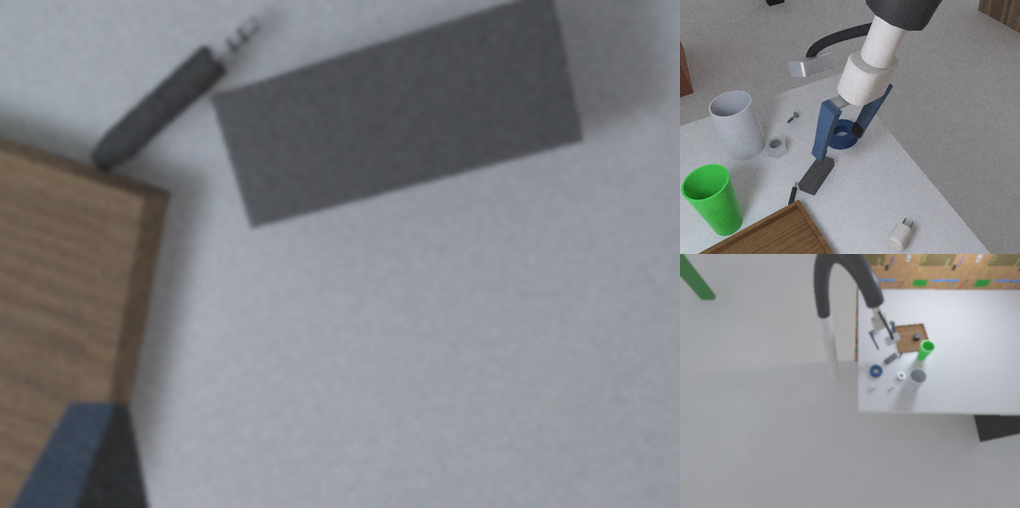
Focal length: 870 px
Would you say the block at (401, 114) sits under 40 cm away from the camera? (Y/N)
Y
depth from camera for the plug at (168, 101)
Tell me briefly.
It's roughly 21.2 cm from the lens.
Could you tell me how far apart the plug at (168, 101) and the block at (401, 114) really are? Tell me briefly.
It's about 5.9 cm.
Is point (126, 17) less than 10 cm out from the lens? (Y/N)
N
